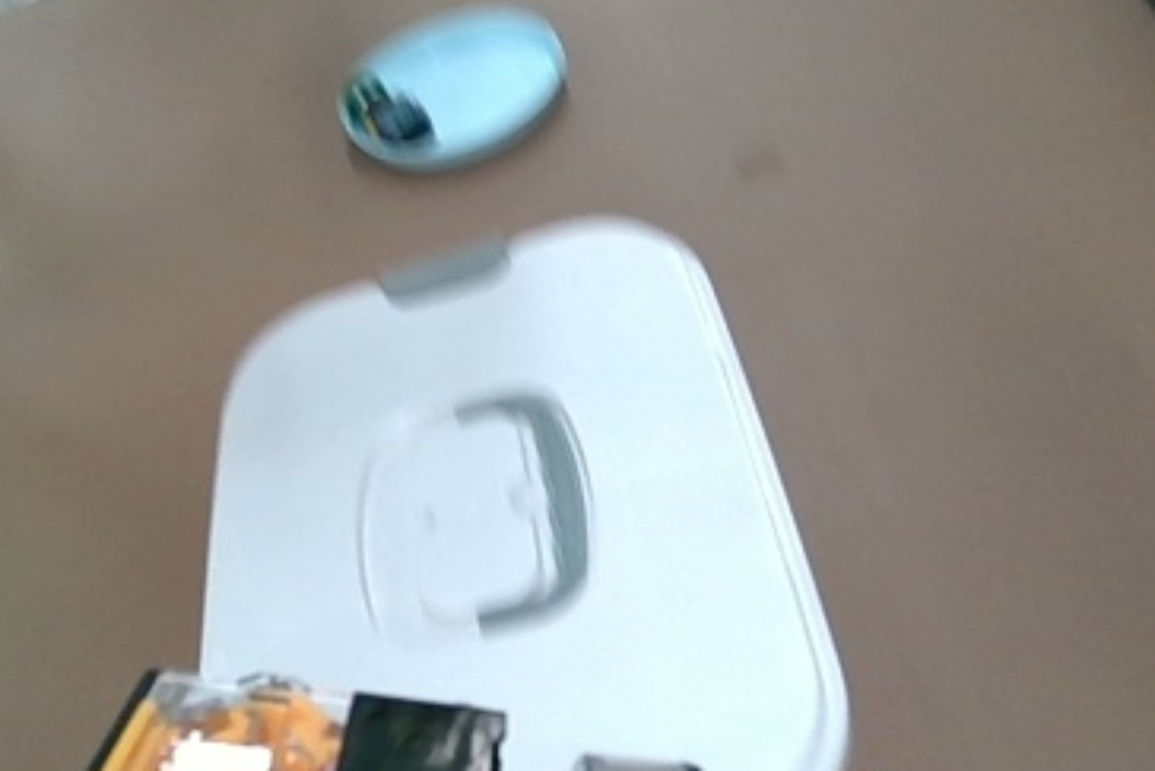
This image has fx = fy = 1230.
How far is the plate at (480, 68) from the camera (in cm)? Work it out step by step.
Real size ≈ 18.3 cm
Opposite edges: (353, 140), (558, 38)
Size in the image = √((558 − 353)² + (140 − 38)²) = 229 px
Distance from the camera = focal length × real size / size in the image = 1230 × 18.3 / 229 = 98.3 cm
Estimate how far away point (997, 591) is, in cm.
58.5
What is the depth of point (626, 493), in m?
0.489
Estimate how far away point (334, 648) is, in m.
0.478
